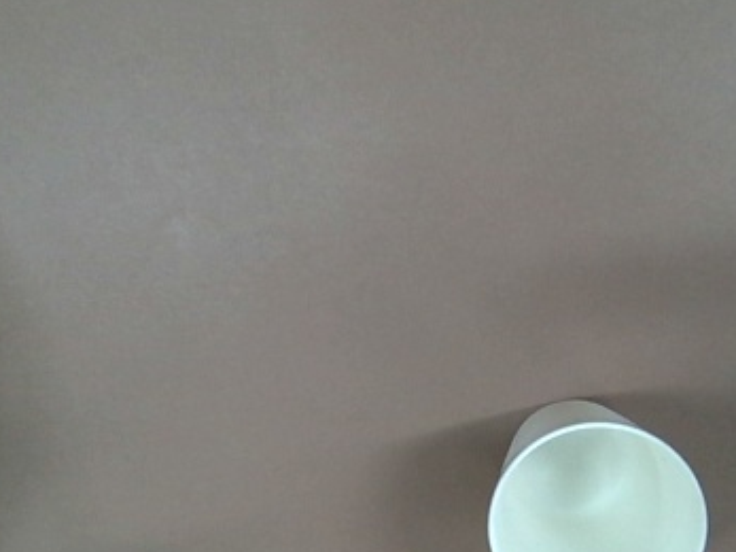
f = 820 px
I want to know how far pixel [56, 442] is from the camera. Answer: 0.389 meters.
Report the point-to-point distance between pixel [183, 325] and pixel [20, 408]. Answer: 0.089 meters.
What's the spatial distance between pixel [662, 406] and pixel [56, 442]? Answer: 0.281 meters.
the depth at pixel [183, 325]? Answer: 0.378 meters.
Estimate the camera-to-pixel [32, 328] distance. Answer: 0.386 meters.
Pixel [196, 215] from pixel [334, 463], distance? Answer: 0.128 meters.
